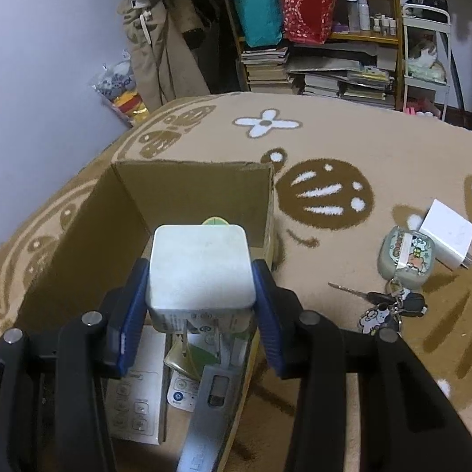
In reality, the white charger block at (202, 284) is four centimetres wide.
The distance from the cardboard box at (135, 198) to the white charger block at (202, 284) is eighteen centimetres.
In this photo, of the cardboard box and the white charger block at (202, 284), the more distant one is the cardboard box.
